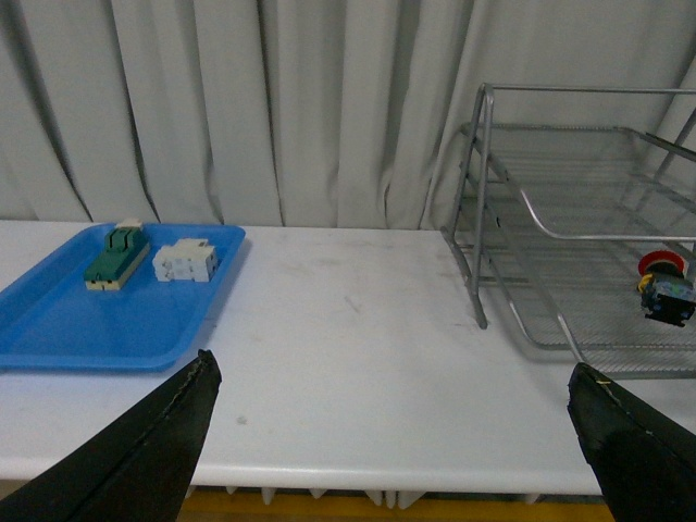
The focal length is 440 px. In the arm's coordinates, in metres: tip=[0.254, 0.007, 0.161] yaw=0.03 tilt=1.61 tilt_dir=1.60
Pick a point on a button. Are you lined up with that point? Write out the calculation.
Button: pixel (663, 287)
Going straight down, the gripper lands: below the picture
Error right in the picture ~ 0.285 m
Error up in the picture ~ 0.257 m
Picture right, in the arm's axes = (cos(yaw), sin(yaw)) = (cos(0.03), sin(0.03)) = (1.000, 0.030)
Picture up, in the arm's axes = (-sin(yaw), cos(yaw)) = (-0.030, 1.000)
Move = error right * picture right + error up * picture up = 0.285 * (1.000, 0.030) + 0.257 * (-0.030, 1.000) = (0.277, 0.266) m
New position = tip + move = (0.254, 0.007) + (0.277, 0.266) = (0.531, 0.273) m
Distance to move = sqrt(0.277**2 + 0.266**2) = 0.384 m
Lined up (within 0.02 m)? 0.384 >= 0.02, so no
